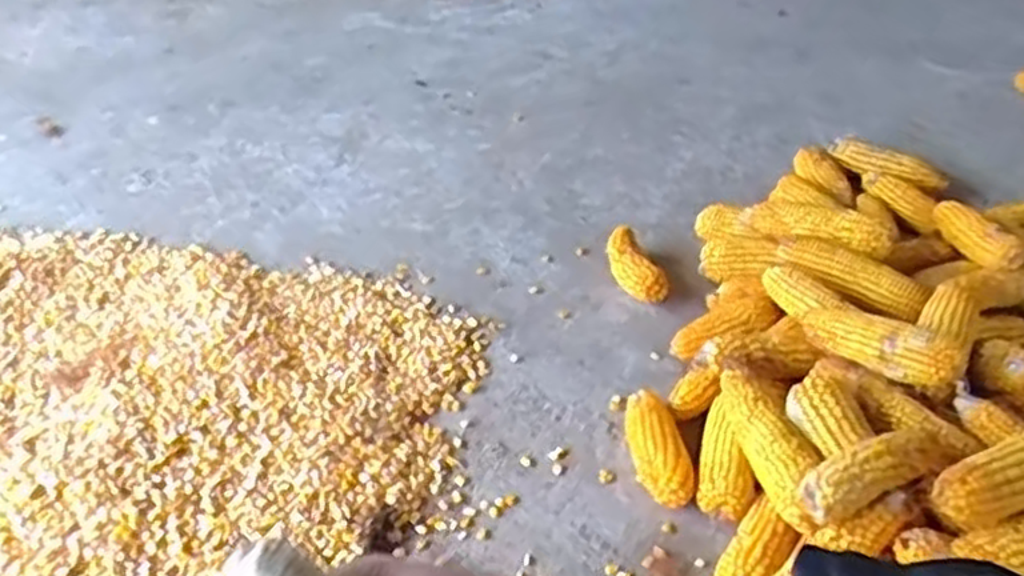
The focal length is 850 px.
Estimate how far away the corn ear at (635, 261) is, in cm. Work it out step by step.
Edges: (610, 234), (662, 302)
Actual size ~ 10.4 cm
Size in the image = sqrt((662 - 610)**2 + (302 - 234)**2) = 86 px
Depth = focal length * actual size / size in the image = 850 * 10.4 / 86 = 102.8 cm
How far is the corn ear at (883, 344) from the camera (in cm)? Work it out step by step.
Edges: (800, 322), (965, 369)
Actual size ~ 16.5 cm
Size in the image = sqrt((965 - 800)**2 + (369 - 322)**2) = 172 px
Depth = focal length * actual size / size in the image = 850 * 16.5 / 172 = 81.5 cm
